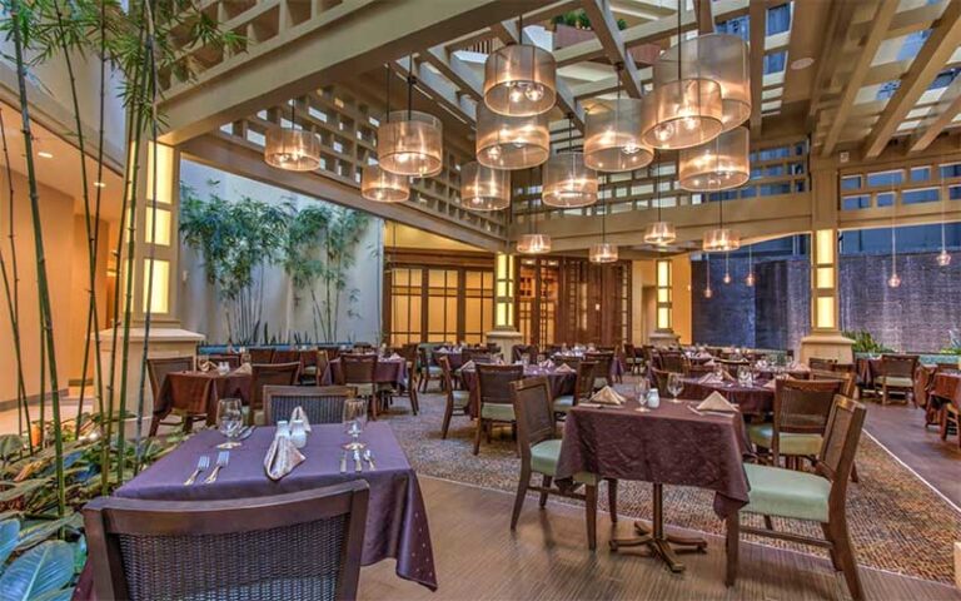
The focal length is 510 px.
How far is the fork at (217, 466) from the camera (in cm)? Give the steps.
Edge pixels: (226, 450), (210, 483)
True span: about 13.1 cm
Span in pixels = sqrt((226 - 210)^2 + (483 - 450)^2) = 37 px
Depth = focal length * true span / span in pixels = 510 * 13.1 / 37 = 180.6 cm
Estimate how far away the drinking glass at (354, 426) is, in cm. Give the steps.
Edge pixels: (356, 397), (355, 449)
True span: about 22.7 cm
Span in pixels = sqrt((356 - 355)^2 + (449 - 397)^2) = 52 px
Depth = focal length * true span / span in pixels = 510 * 22.7 / 52 = 222.6 cm
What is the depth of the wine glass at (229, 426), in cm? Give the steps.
Edge pixels: (230, 398), (230, 449)
True span: about 20.9 cm
Span in pixels = 449 - 398 = 51 px
Depth = focal length * true span / span in pixels = 510 * 20.9 / 51 = 209.0 cm
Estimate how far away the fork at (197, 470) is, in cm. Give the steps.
Edge pixels: (208, 455), (190, 485)
True span: about 12.0 cm
Span in pixels = sqrt((208 - 190)^2 + (485 - 455)^2) = 35 px
Depth = focal length * true span / span in pixels = 510 * 12.0 / 35 = 174.9 cm
